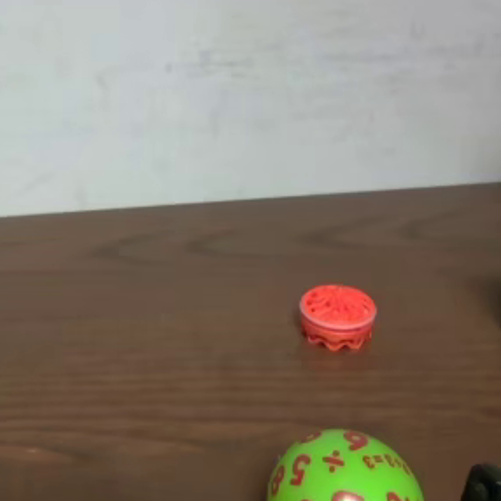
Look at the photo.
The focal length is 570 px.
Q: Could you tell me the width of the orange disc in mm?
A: Approximately 48 mm.
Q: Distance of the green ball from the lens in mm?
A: Approximately 217 mm.
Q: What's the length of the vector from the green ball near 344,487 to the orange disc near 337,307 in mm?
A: Approximately 191 mm.
